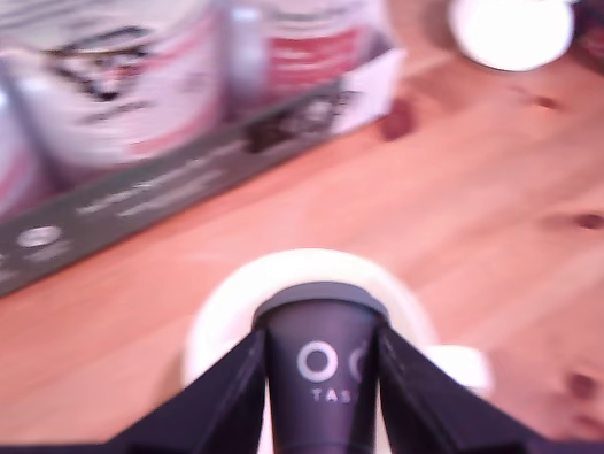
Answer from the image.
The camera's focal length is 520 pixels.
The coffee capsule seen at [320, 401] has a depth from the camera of 4.4 in.
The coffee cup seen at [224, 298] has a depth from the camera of 7.3 in.
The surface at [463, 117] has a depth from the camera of 14.0 in.
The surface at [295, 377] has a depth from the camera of 4.6 in.
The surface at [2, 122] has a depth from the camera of 8.5 in.
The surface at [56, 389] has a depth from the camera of 9.4 in.
